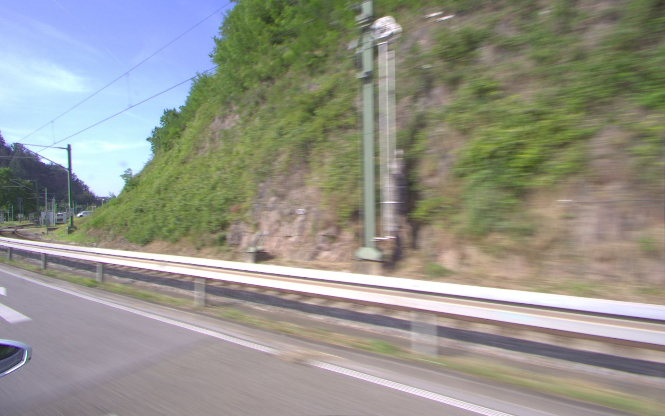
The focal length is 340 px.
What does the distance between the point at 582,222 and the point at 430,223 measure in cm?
359

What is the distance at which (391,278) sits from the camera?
31.5ft

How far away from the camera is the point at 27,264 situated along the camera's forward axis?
12063 millimetres

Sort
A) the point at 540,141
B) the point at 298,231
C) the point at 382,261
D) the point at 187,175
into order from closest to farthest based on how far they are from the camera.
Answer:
the point at 540,141 < the point at 382,261 < the point at 298,231 < the point at 187,175

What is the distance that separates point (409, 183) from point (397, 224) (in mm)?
1461

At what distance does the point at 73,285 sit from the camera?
778cm

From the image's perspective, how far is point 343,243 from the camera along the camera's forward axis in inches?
458

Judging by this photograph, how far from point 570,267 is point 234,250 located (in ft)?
38.8

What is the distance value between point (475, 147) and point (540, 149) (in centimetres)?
147

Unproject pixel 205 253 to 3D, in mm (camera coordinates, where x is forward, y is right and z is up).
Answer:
(15149, -5675, -1692)

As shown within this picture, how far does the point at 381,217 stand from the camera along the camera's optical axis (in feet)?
36.5

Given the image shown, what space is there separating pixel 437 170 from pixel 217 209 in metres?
10.6

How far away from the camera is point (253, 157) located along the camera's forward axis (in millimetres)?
17352

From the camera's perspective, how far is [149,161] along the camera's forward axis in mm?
41935

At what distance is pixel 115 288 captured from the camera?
7.23 metres

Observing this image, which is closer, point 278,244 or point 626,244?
point 626,244

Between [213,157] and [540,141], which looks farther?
[213,157]

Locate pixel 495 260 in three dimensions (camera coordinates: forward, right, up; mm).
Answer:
(8723, 4156, -1141)

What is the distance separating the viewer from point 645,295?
22.5 feet

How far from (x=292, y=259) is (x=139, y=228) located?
1304 centimetres

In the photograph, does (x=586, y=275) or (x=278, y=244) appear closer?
(x=586, y=275)

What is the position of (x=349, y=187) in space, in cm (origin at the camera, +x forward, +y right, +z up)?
(1152, 56, 89)

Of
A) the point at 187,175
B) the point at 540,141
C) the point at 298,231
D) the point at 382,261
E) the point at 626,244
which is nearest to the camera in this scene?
the point at 626,244
